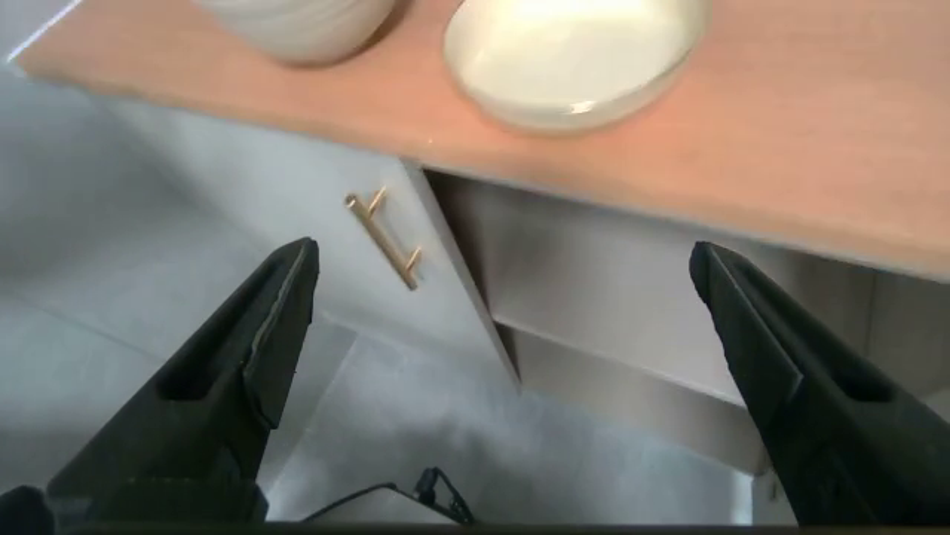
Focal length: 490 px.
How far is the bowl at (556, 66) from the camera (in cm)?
28.4
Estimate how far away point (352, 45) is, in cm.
34.0
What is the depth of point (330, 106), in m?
0.33
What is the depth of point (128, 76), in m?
0.42
